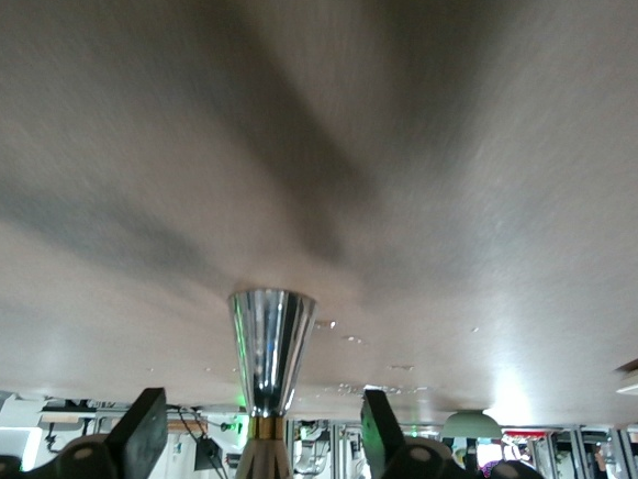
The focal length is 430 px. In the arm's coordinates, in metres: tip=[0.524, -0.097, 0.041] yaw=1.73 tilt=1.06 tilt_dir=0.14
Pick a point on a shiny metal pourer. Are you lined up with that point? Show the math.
Shiny metal pourer: pixel (272, 319)
Going straight down, the gripper lands at: (263, 421)
Error right in the image ~ 0.003 m
Error up in the image ~ 0.006 m
Image right, in the arm's axes = (cos(yaw), sin(yaw)) = (cos(1.73), sin(1.73)) = (-0.159, 0.987)
Image up, in the arm's axes = (-sin(yaw), cos(yaw)) = (-0.987, -0.159)
Move = error right * image right + error up * image up = 0.003 * (-0.159, 0.987) + 0.006 * (-0.987, -0.159) = (-0.006, 0.002) m
Goal = tip + move = (0.524, -0.097) + (-0.006, 0.002) = (0.518, -0.095) m
Distance to move = sqrt((-0.006)**2 + 0.002**2) = 0.006 m
Lined up (within 0.02 m)? 0.006 < 0.02, so yes
